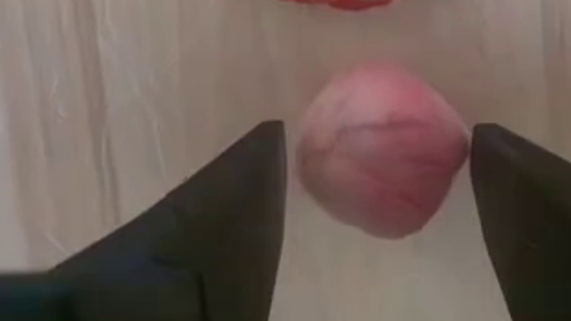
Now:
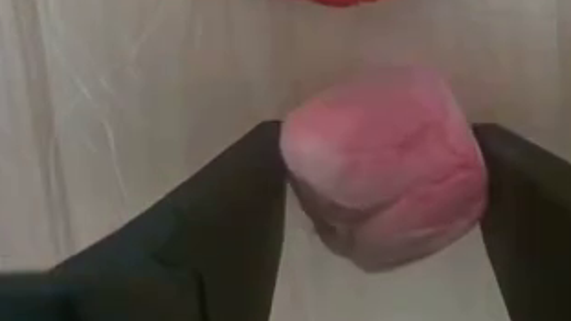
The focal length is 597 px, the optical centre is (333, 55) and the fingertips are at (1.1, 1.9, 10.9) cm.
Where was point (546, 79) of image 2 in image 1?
[534, 78]
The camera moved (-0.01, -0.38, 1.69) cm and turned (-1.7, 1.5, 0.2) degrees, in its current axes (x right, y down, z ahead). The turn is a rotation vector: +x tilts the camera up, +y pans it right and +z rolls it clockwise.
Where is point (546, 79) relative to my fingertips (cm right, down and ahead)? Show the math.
In image 1: (534, 78)
Lens distortion: small
With the camera's turn undone = (534, 78) rotated by (1.7, -1.5, -0.2) degrees = (517, 59)
Shift in x = 517 - 546 = -29 px
Pixels from centre = 517 - 333 = 184 px
Depth = (focal length * move right - pixels from centre * move ahead) / shift = (597 * (-0.01) - 184 * 1.69) / (-29) = (-5.97 - 310.96) / (-29) = -316.93 / (-29) = 10.9 cm
Right of the camera = (x - centre x) * depth / focal length = (546 - 333) * 10.9 / 597 = 3.9 cm
Down from the camera = (y - centre y) * depth / focal length = (79 - 55) * 10.9 / 597 = 0.4 cm
Offset = (right, down, depth) - fingertips = (3.9, 0.4, 10.9) - (1.1, 1.9, 10.9) = (2.8, -1.5, 0.0) cm
Between the fingers? maybe
